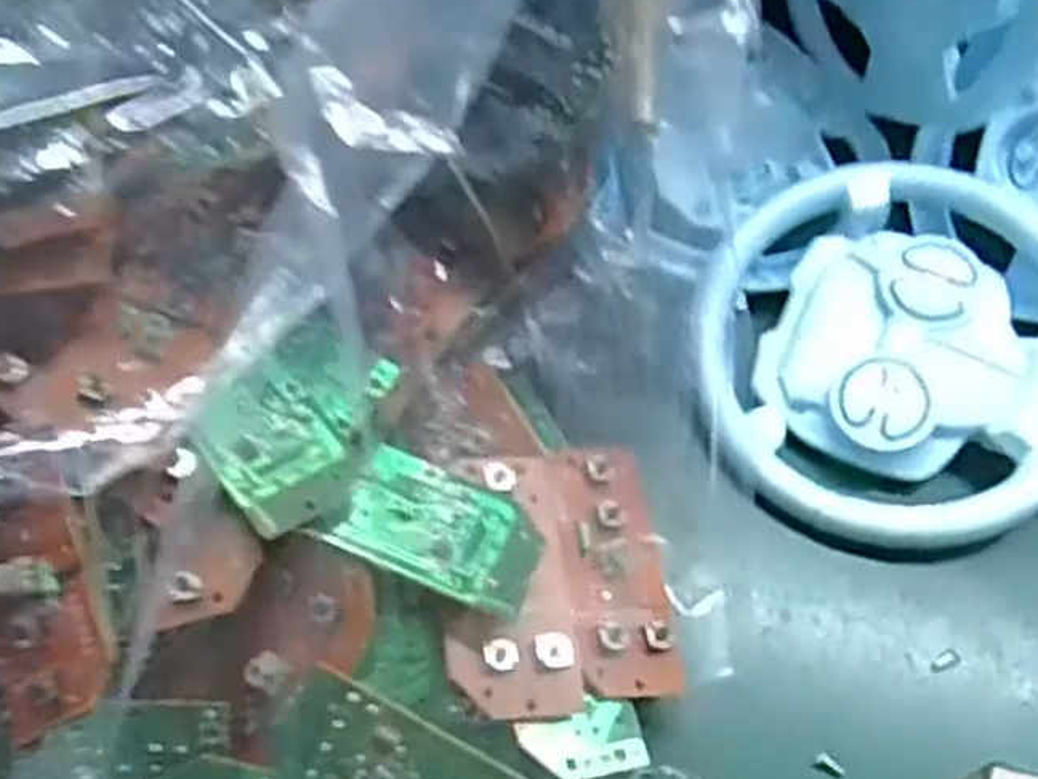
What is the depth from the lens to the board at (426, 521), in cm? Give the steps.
Edges: (349, 491), (534, 571)
True size across the view ≈ 4.5 cm
Size in the image = sqrt((534 - 349)^2 + (571 - 491)^2) = 202 px
Focal length ≈ 1120 px
Depth = focal length * true size / size in the image = 1120 * 4.5 / 202 = 25.0 cm
